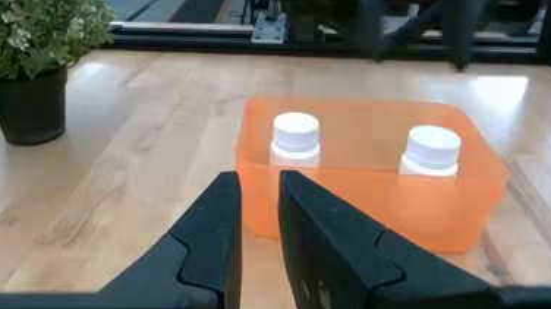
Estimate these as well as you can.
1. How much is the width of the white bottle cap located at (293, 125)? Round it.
3 cm
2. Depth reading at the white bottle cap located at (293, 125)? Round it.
36 cm
